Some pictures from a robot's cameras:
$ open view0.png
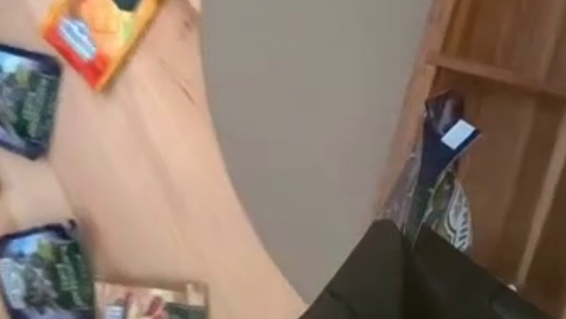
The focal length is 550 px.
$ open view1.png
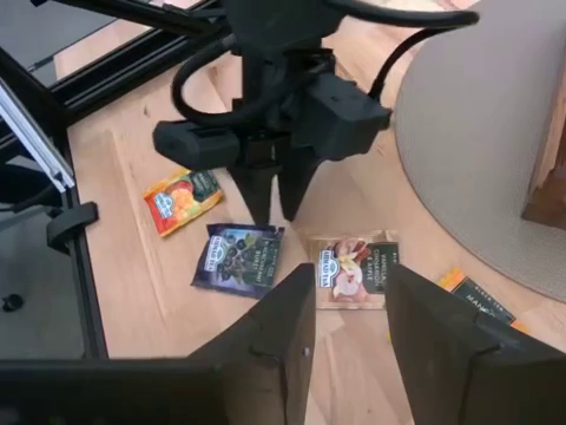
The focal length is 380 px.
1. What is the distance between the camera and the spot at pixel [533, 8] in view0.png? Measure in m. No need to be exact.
roughly 0.20 m
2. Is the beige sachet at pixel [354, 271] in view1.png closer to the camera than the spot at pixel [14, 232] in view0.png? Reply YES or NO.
YES
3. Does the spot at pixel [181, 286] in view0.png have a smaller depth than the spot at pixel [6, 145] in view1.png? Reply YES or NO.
YES
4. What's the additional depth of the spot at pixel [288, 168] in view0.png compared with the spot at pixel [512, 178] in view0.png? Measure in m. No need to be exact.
roughly 0.06 m
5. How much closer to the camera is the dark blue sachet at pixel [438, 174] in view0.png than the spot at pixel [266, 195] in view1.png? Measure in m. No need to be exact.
0.19 m
